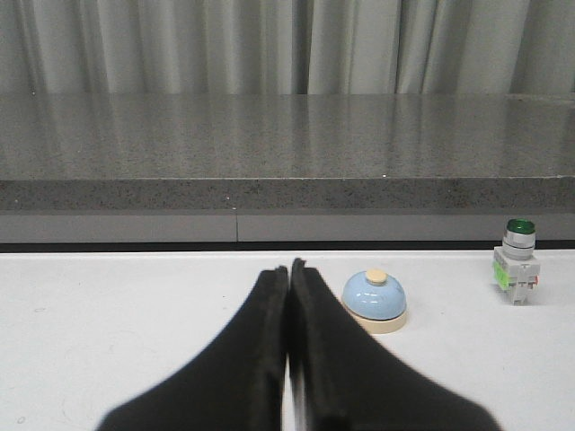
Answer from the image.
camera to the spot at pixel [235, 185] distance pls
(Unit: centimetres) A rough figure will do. 51 cm
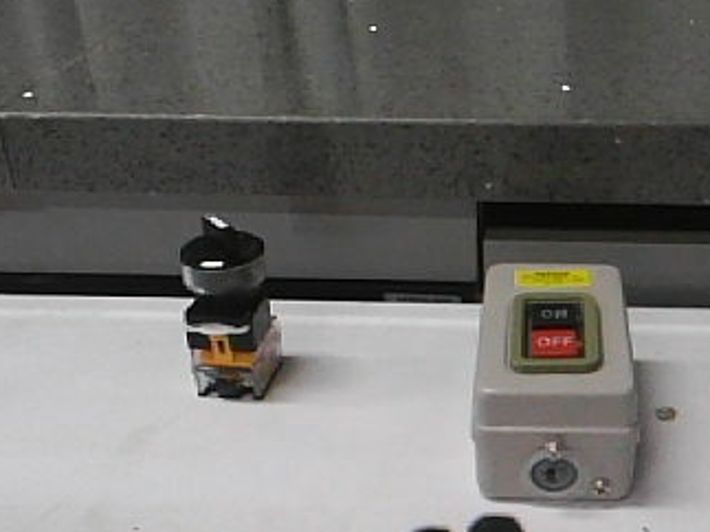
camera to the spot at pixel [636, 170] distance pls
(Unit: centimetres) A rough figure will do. 48 cm
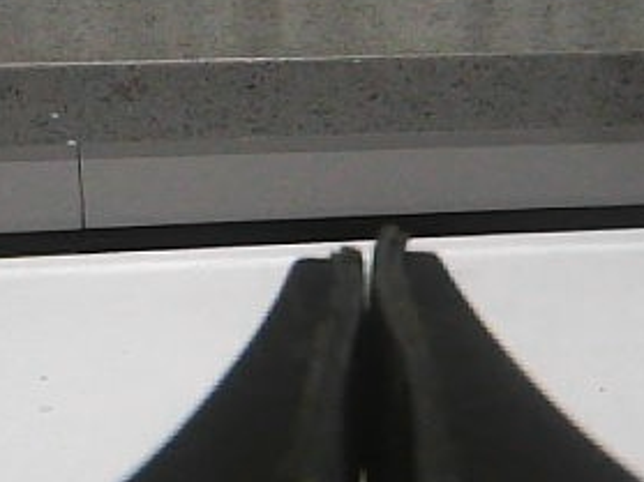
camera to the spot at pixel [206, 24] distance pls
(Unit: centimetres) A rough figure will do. 55 cm
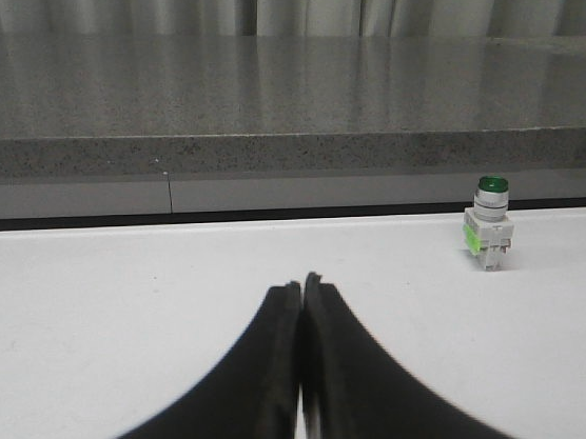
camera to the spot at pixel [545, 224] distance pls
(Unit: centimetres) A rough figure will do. 54 cm
